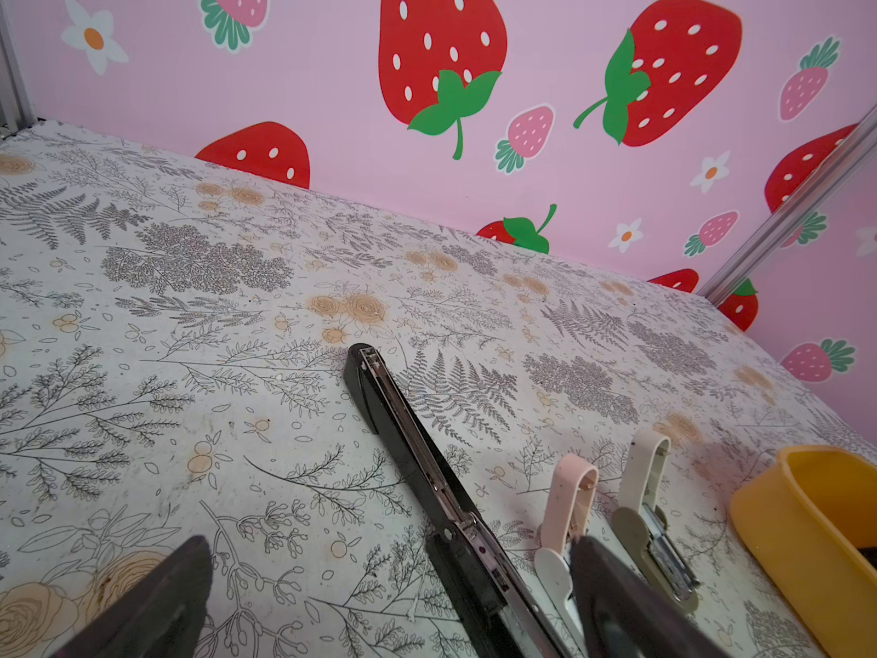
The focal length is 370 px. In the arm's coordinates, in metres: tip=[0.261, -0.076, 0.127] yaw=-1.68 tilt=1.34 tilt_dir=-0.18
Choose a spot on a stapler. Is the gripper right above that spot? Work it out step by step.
Stapler: pixel (637, 522)
Spot straight below the gripper: below the image
Error right in the image ≈ 0.216 m
Error up in the image ≈ 0.082 m
Image right, in the arm's axes = (cos(yaw), sin(yaw)) = (cos(-1.68), sin(-1.68)) = (-0.109, -0.994)
Image up, in the arm's axes = (-sin(yaw), cos(yaw)) = (0.994, -0.109)
Move = error right * image right + error up * image up = 0.216 * (-0.109, -0.994) + 0.082 * (0.994, -0.109) = (0.058, -0.224) m
New position = tip + move = (0.261, -0.076) + (0.058, -0.224) = (0.319, -0.300) m
Distance to move = sqrt(0.058^2 + (-0.224)^2) = 0.231 m
Lined up (within 0.02 m)? 0.231 >= 0.02, so no
